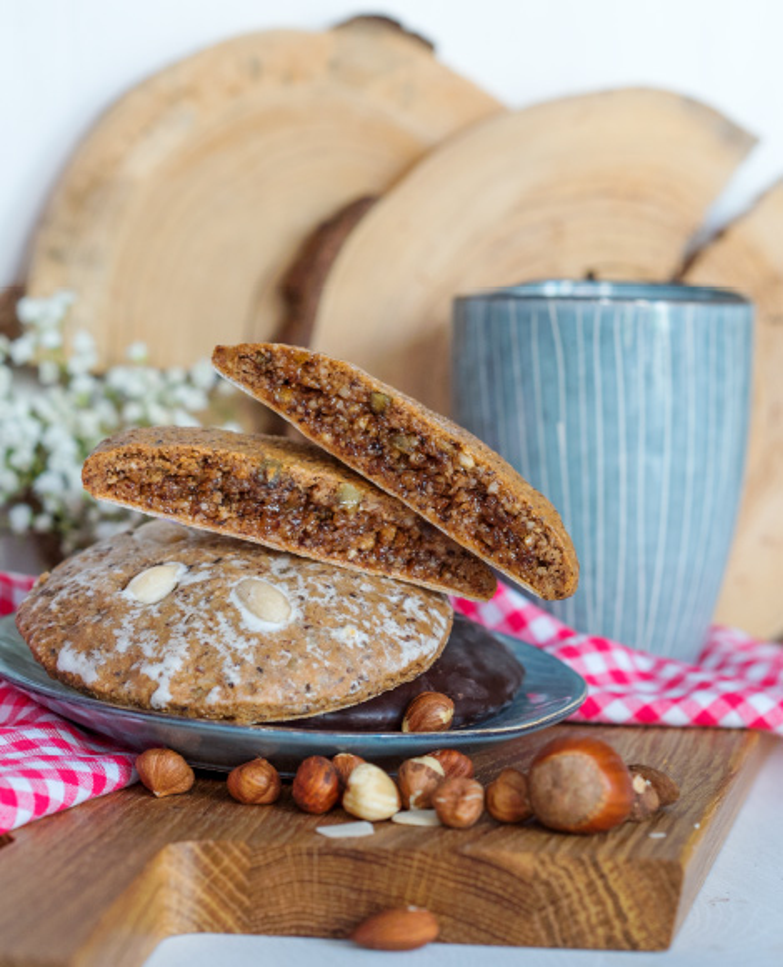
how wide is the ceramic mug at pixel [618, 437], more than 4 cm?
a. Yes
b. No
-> a. Yes
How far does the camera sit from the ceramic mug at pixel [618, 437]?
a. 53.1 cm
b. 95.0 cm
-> a. 53.1 cm
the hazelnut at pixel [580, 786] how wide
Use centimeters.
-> 2.1 cm
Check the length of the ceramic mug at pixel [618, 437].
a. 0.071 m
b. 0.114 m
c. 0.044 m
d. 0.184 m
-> b. 0.114 m
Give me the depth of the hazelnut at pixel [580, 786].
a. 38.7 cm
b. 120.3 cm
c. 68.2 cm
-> a. 38.7 cm
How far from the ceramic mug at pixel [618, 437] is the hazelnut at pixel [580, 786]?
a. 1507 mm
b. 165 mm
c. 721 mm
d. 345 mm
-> b. 165 mm
